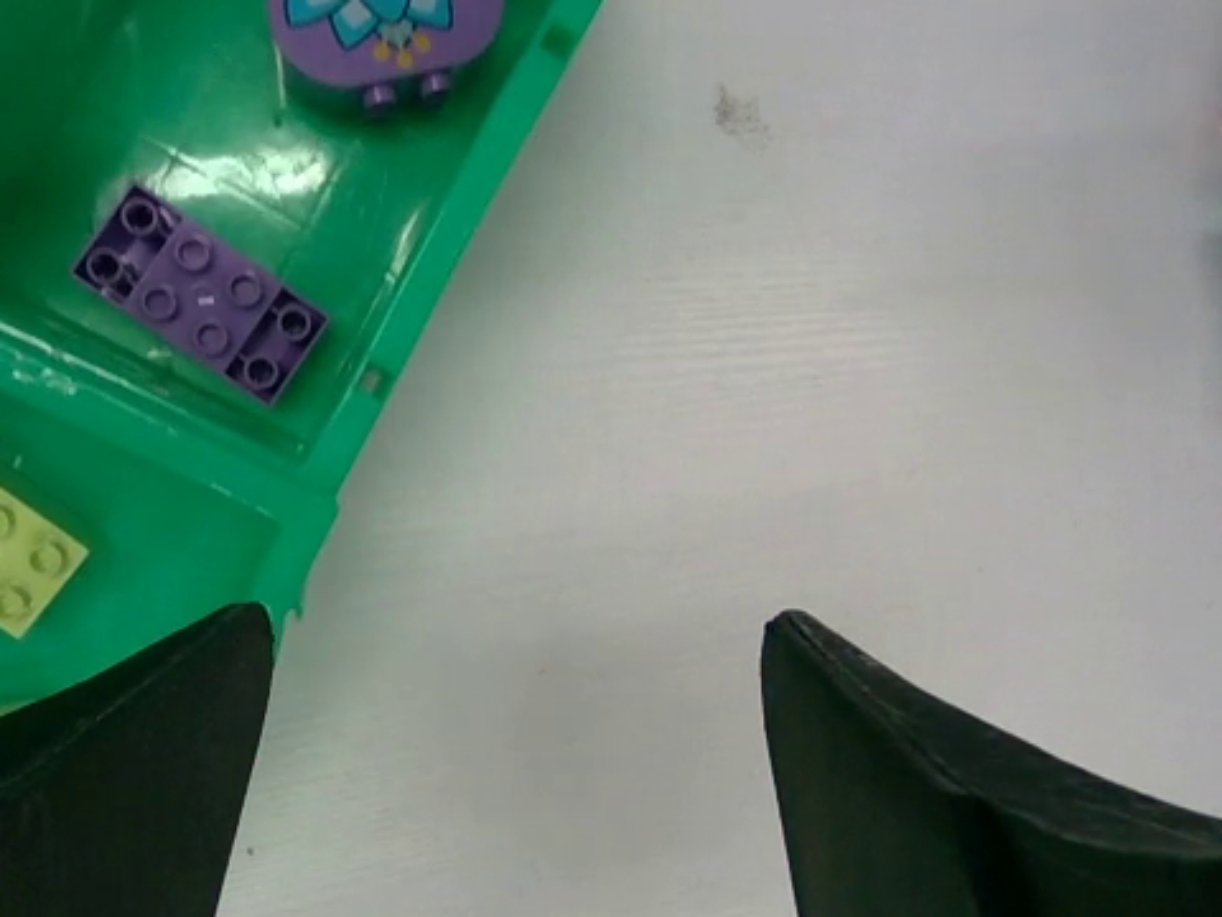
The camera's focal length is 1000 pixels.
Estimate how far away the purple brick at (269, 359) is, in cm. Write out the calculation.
Real size ~ 2.9 cm
Edge pixels: (247, 390), (309, 303)
Size in pixels = sqrt((309 - 247)**2 + (390 - 303)**2) = 107 px
Depth = focal length * real size / size in pixels = 1000 * 2.9 / 107 = 27.1 cm
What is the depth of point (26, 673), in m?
0.29
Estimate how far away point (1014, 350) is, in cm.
34.7
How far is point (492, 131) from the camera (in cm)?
22.5
